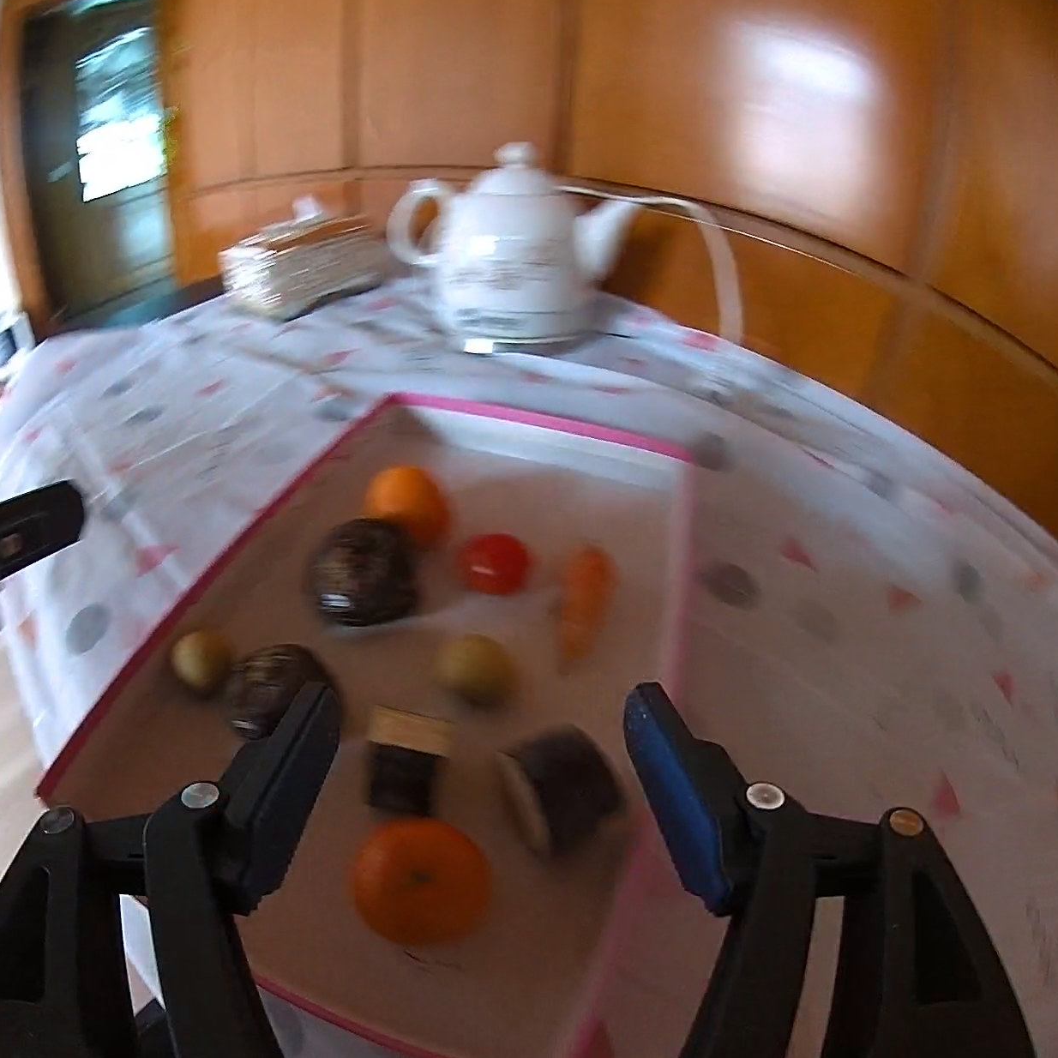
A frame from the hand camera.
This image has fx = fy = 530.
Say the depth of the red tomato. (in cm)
21.8 centimeters.
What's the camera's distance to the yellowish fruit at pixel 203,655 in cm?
17.4 centimeters.
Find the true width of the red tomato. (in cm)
2.9 centimeters.
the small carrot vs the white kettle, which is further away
The white kettle.
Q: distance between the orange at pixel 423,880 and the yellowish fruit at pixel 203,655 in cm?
11.6 centimeters.
